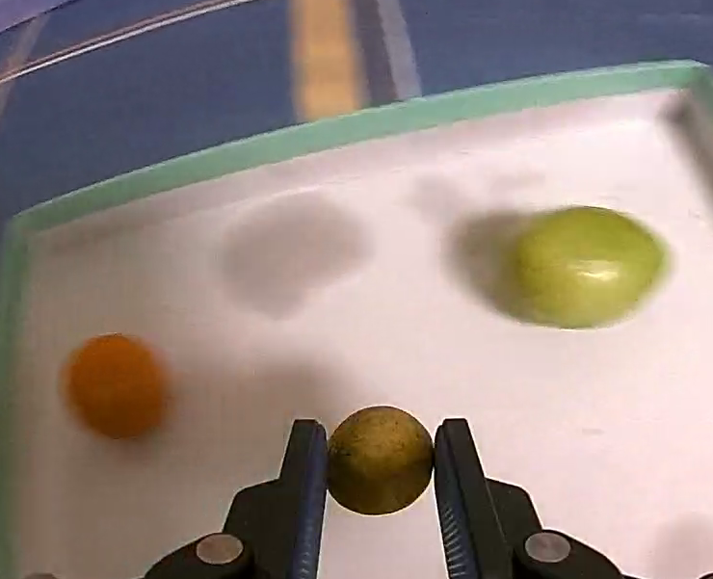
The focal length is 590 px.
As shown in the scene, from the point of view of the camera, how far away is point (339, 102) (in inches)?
9.47

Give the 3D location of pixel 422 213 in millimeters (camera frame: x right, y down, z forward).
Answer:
(24, -28, 218)

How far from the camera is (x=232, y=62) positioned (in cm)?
27.0

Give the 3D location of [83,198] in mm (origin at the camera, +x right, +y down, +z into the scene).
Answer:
(-110, -36, 219)

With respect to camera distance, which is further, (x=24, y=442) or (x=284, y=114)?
(x=284, y=114)

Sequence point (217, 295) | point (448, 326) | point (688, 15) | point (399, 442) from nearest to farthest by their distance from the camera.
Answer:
point (399, 442)
point (448, 326)
point (217, 295)
point (688, 15)

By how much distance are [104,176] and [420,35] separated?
0.526ft

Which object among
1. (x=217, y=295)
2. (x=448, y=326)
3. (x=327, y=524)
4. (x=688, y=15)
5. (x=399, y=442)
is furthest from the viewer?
(x=688, y=15)

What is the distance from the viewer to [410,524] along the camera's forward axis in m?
0.172

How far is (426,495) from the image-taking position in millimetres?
173

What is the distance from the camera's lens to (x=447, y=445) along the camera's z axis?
0.347 feet

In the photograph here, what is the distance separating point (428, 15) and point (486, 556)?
0.250m

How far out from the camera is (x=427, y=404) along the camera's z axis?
188mm

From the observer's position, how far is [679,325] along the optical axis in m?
0.182

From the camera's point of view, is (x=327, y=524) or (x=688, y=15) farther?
(x=688, y=15)

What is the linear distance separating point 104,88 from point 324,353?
0.653 ft

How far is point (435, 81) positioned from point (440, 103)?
38 mm

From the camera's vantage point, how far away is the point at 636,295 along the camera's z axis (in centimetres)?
16.4

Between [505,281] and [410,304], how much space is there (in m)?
0.034

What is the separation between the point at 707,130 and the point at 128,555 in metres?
0.271

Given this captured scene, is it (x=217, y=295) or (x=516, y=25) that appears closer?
(x=217, y=295)

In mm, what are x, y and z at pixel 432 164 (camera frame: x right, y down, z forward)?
(29, -49, 226)

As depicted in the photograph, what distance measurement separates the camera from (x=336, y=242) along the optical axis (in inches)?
8.64
